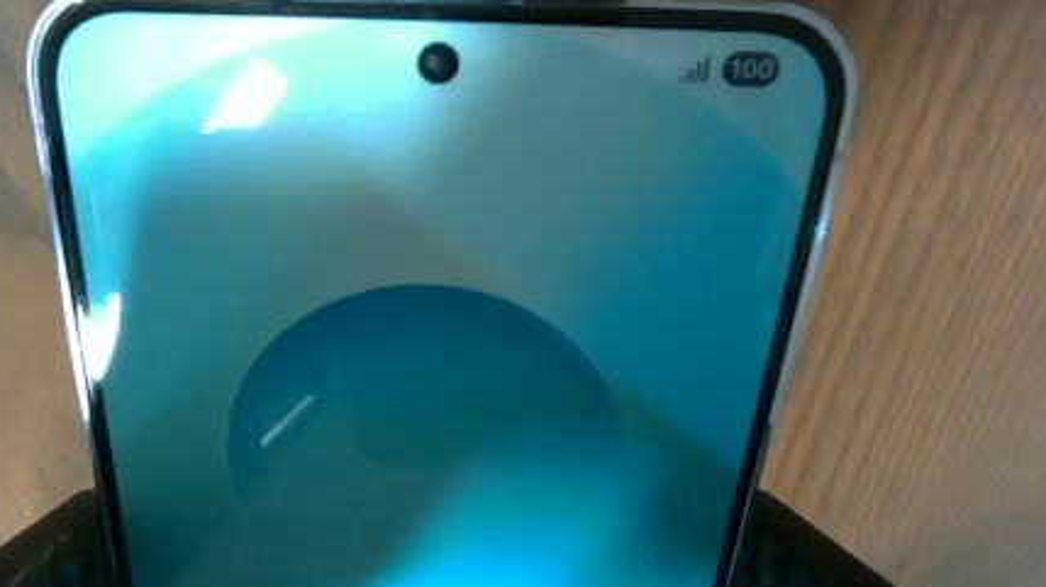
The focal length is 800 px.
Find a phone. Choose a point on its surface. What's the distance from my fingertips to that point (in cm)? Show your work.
Where the fingertips would meet: at (403, 544), depth ≈ 9.5 cm
Phone: at (440, 210), depth ≈ 7.3 cm
Ahead = object depth − fingertip depth = 7.3 − 9.5 = -2.2 cm
Right of the fingertips ≈ 0.4 cm
Down from the fingertips ≈ -3.9 cm
Total distance = √(ahead² + right² + down²) = √((-2.2)² + 0.4² + (-3.9)²) = 4.5 cm
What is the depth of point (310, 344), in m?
0.078
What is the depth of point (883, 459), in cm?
34.3
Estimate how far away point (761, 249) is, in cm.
7.3
